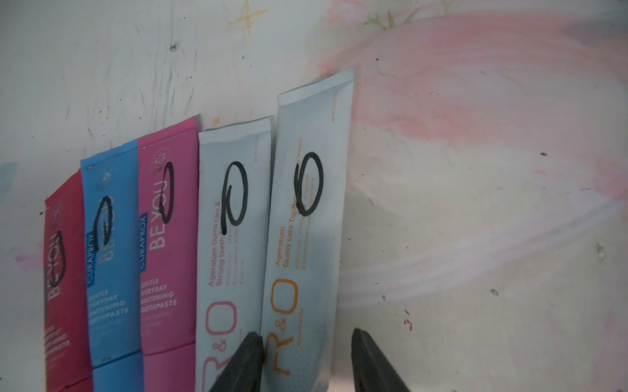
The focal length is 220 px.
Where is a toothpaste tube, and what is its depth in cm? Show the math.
Location: (315, 108)
Edge pixels: (269, 227), (340, 232)
Apparent size = √((340 − 269)² + (232 − 227)²) = 71 px
Actual size ≈ 3.7 cm
Depth = focal length × actual size / apparent size = 220 × 3.7 / 71 = 11.5 cm
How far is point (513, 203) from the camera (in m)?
0.104
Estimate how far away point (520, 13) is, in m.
0.117
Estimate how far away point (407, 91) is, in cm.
12.1
